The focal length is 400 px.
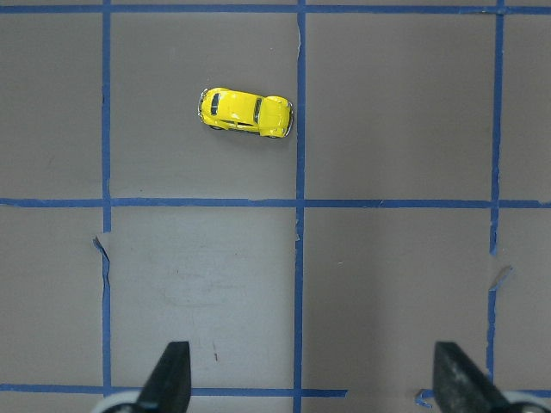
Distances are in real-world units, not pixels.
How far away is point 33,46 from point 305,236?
0.409 metres

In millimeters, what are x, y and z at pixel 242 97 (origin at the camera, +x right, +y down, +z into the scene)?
(-43, -125, 459)

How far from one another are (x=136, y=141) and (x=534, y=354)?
565 millimetres

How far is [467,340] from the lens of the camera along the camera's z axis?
49.9cm

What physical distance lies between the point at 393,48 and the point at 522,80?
163 millimetres

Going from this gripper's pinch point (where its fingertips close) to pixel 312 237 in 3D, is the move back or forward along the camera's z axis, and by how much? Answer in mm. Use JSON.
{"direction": "forward", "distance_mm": 335}

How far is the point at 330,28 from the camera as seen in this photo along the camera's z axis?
0.487 meters

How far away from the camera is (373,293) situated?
497 mm

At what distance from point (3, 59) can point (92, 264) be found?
0.904 ft

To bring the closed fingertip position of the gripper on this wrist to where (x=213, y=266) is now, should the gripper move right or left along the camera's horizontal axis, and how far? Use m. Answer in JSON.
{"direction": "left", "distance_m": 0.095}

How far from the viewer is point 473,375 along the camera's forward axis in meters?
0.119

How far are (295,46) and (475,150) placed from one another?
0.840ft

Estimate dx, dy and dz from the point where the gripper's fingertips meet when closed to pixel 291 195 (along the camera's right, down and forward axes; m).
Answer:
(0.003, -0.071, 0.334)

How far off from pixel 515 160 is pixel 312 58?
11.06 inches

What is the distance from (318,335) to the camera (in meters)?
0.499

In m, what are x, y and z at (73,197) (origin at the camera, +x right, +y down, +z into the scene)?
(-0.256, -0.010, 0.495)

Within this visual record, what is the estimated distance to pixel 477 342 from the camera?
1.636 feet

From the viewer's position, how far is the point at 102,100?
491 mm

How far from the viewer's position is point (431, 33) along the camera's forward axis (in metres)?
0.486

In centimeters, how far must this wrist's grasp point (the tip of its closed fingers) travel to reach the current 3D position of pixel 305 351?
36.3

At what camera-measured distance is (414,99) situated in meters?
0.489

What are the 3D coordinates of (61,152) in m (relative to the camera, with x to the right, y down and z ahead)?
(-0.270, -0.066, 0.493)
